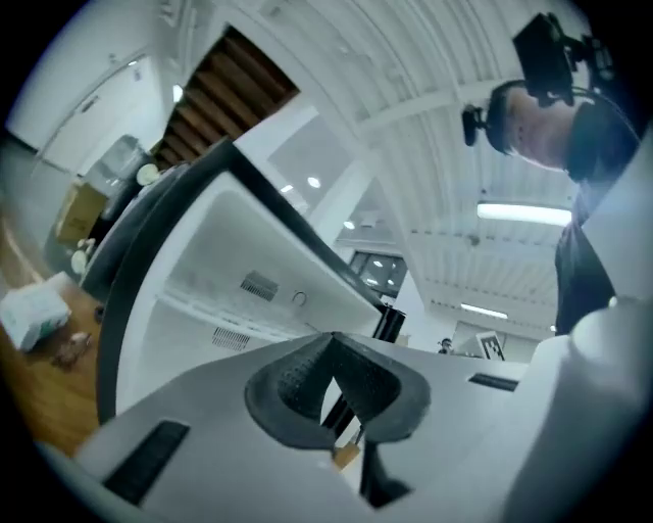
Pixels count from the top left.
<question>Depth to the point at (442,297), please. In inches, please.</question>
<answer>~160 inches</answer>
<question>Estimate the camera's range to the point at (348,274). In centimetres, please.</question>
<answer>~22 centimetres</answer>
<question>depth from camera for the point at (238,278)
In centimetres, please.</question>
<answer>~30 centimetres</answer>
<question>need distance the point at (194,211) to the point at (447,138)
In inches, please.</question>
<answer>~76 inches</answer>
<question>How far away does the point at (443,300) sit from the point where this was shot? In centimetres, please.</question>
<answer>~422 centimetres</answer>
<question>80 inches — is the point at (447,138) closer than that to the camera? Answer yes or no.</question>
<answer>yes</answer>
